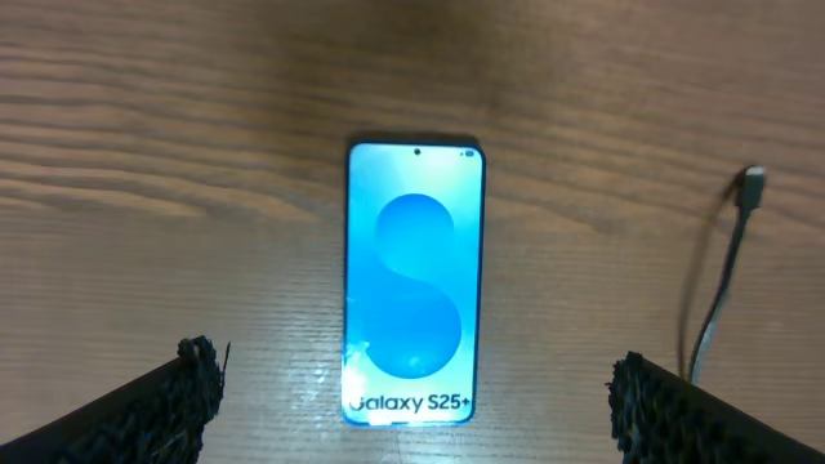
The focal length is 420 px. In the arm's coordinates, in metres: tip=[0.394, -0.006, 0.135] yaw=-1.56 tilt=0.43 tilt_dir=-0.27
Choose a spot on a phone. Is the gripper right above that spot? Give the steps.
Phone: at (414, 173)
Going straight down, the gripper lands at: (383, 285)
Gap right in the picture ≈ 0.017 m
Gap up in the picture ≈ 0.060 m
Picture right, in the arm's axes = (cos(yaw), sin(yaw)) = (cos(-1.56), sin(-1.56)) = (0.011, -1.000)
Picture up, in the arm's axes = (-sin(yaw), cos(yaw)) = (1.000, 0.011)
Move = gap right × picture right + gap up × picture up = 0.017 × (0.011, -1.000) + 0.060 × (1.000, 0.011) = (0.060, -0.016) m
Goal = tip + move = (0.394, -0.006) + (0.060, -0.016) = (0.454, -0.022) m
Distance to move = √(0.060² + (-0.016)²) = 0.062 m
Lined up (within 0.02 m)? 0.062 ≥ 0.02, so no
